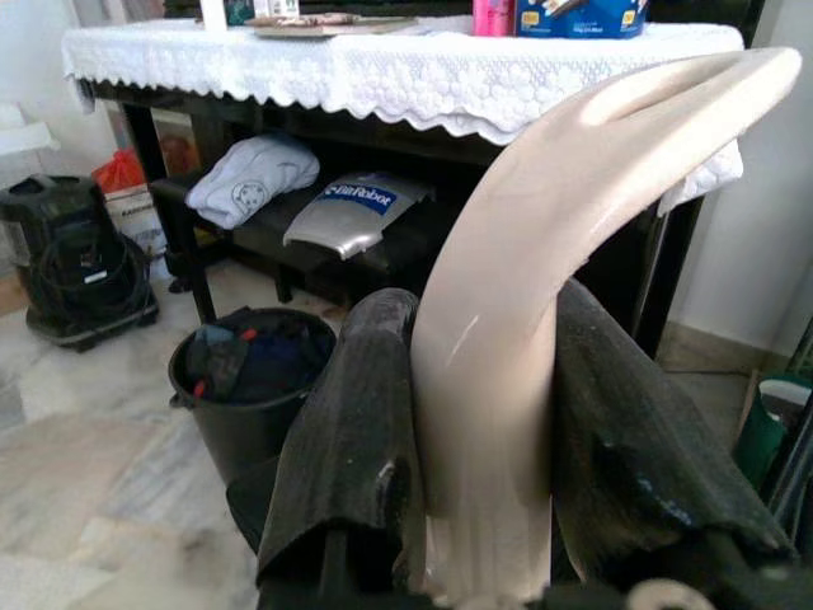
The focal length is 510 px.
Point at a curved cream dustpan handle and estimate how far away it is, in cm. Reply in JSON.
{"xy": [602, 155], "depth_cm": 6.0}
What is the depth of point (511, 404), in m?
0.064
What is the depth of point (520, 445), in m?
0.067
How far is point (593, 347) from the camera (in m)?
0.066
